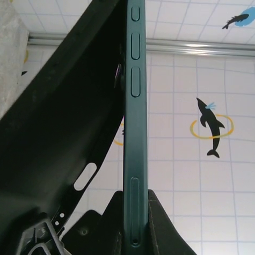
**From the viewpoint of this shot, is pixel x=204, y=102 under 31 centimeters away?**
no

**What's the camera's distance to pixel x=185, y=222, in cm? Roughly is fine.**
approximately 57 centimeters

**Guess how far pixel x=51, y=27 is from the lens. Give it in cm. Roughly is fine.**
approximately 63 centimeters

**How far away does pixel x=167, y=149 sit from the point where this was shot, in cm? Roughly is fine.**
approximately 62 centimeters

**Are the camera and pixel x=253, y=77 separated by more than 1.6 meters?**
no

